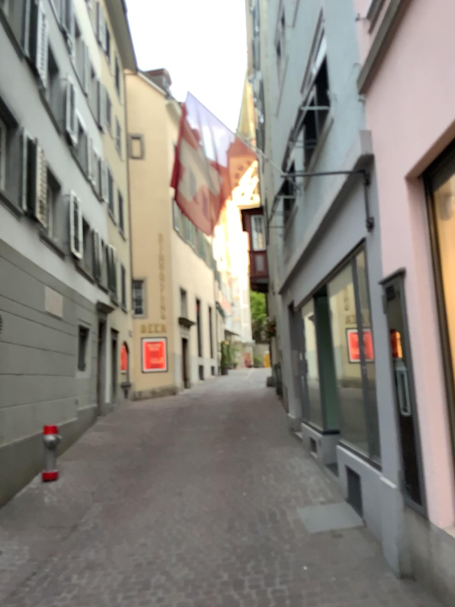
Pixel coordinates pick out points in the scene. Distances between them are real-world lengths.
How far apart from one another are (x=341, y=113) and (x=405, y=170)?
5.67 ft

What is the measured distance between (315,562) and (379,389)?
1.39 meters

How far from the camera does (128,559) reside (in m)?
4.21

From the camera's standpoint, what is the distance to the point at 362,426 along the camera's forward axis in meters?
4.50

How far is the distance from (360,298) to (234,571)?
2366mm

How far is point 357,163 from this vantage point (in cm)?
416

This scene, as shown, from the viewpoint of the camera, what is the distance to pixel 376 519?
3.87 meters

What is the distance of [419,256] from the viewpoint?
3.07 m

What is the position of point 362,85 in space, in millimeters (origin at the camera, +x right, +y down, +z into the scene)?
(1088, -1754, 4031)

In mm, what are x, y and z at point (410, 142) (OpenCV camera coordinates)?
(1103, -969, 3021)

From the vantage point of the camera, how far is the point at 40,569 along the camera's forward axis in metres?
4.17

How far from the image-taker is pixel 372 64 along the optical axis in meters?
3.78

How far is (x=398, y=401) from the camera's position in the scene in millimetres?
3371

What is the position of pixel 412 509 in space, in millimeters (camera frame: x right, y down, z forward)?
(1180, 1334, 3191)

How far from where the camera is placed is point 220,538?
442 cm
